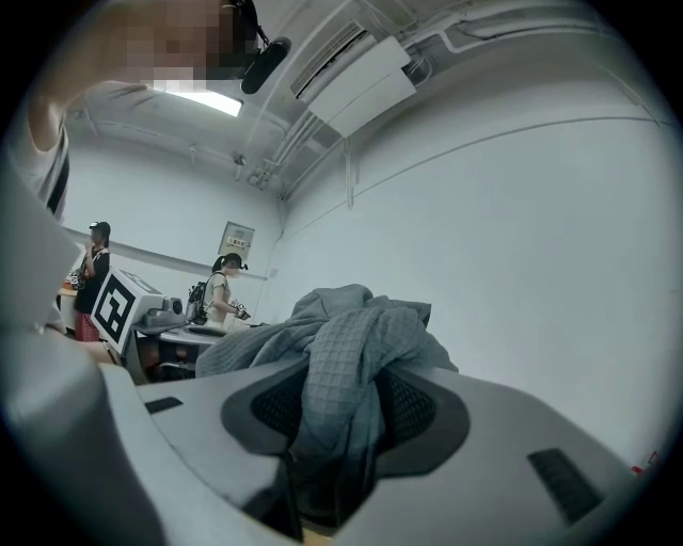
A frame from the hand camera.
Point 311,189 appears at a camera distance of 2.25 m.
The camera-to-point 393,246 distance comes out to 1.01 m.
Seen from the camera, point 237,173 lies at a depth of 2.10 m.
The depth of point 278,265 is 2.58 m.
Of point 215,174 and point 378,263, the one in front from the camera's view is point 378,263.
